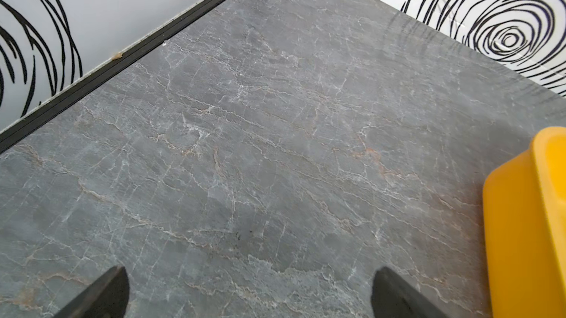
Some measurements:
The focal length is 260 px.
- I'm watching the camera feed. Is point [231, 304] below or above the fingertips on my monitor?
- Below.
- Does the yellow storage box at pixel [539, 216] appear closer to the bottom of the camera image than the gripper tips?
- No.
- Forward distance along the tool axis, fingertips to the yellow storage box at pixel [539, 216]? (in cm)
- Approx. 7.9 cm.
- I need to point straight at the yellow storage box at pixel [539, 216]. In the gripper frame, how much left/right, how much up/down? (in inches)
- Right 8.4 in; down 2.0 in.
